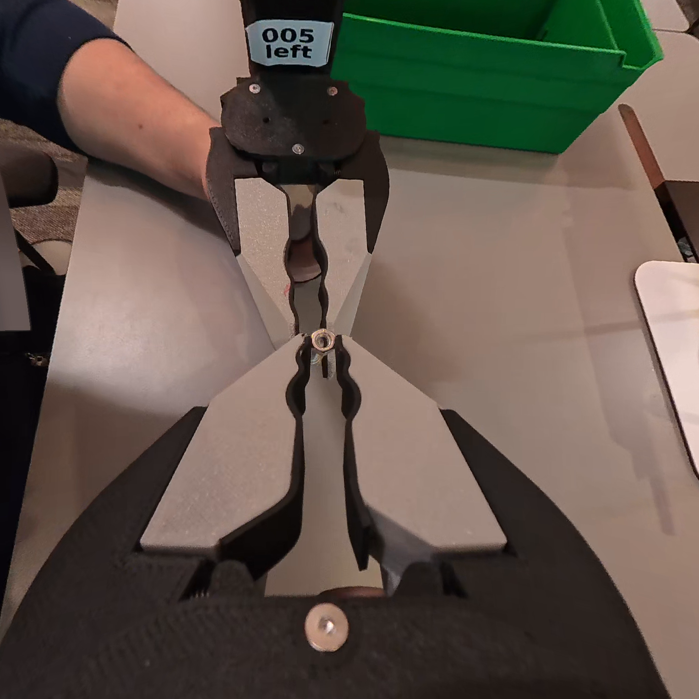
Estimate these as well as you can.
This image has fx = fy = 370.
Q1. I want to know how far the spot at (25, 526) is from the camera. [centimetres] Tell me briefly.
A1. Seen from the camera, the spot at (25, 526) lies at a depth of 21.5 cm.

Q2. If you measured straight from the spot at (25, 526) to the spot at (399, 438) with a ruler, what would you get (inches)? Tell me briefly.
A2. Measured in 3D, the distance from the spot at (25, 526) to the spot at (399, 438) is 10.7 in.

